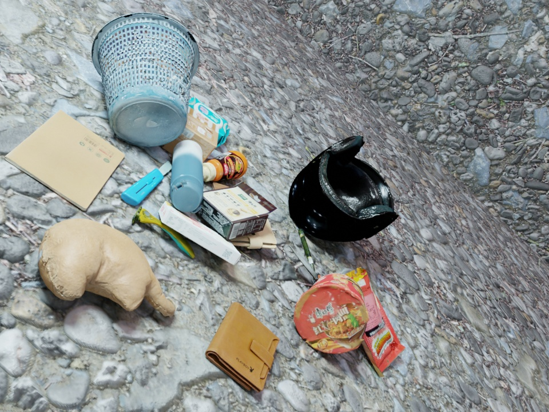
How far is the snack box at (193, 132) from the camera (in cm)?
116.5
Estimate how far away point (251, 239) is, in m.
1.061
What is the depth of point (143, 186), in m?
1.001
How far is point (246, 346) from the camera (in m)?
0.837
